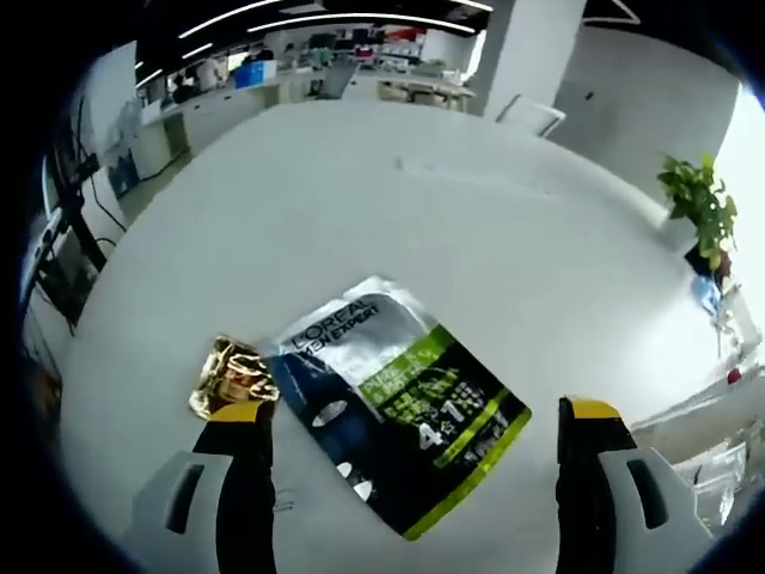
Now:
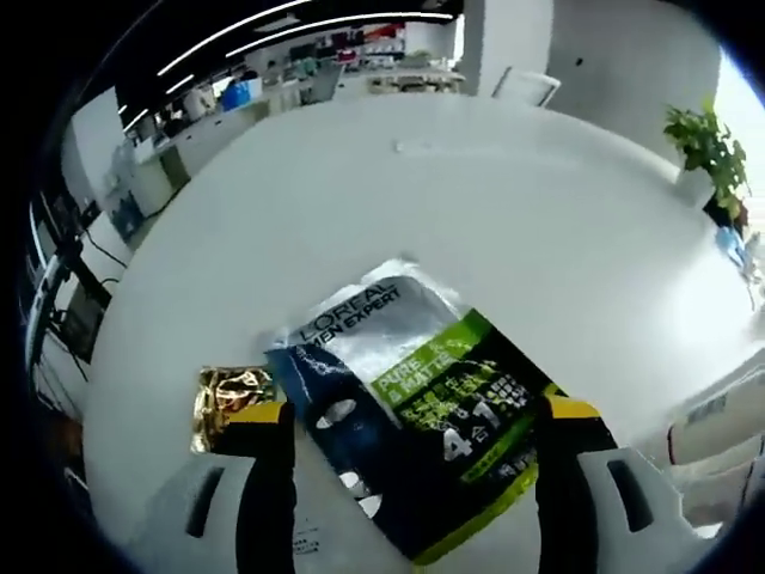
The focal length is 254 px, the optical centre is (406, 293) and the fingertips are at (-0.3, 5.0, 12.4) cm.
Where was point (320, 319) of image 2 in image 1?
[310, 330]
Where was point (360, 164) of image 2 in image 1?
[361, 177]
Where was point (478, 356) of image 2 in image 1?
[444, 365]
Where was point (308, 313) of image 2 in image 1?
[299, 324]
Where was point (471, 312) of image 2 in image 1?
[437, 327]
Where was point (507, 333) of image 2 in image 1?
[469, 347]
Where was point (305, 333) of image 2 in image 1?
[297, 342]
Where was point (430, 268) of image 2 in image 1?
[409, 285]
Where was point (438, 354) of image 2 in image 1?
[411, 362]
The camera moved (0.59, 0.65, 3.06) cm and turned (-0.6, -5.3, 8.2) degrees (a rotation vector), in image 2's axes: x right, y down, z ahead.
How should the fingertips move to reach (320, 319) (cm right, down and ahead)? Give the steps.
Same point in image 1: (310, 330)
Lens distortion: too large to triangulate
Estimated depth ≈ 14.9 cm
Right of the camera ≈ -5.3 cm
Down from the camera ≈ 1.6 cm
From the fingertips = (right, down, depth) − fingertips = (-5.3, 1.6, 14.9) − (-0.3, 5.0, 12.4) = (-5.0, -3.4, 2.5) cm
Between the fingers? no
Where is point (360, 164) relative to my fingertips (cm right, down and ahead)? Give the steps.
Same point in image 1: (361, 177)
Lens distortion: too large to triangulate
Estimated depth ≈ 27.8 cm
Right of the camera ≈ -5.7 cm
Down from the camera ≈ -15.9 cm
From the fingertips = (right, down, depth) − fingertips = (-5.7, -15.9, 27.8) − (-0.3, 5.0, 12.4) = (-5.4, -20.9, 15.4) cm
Between the fingers? no
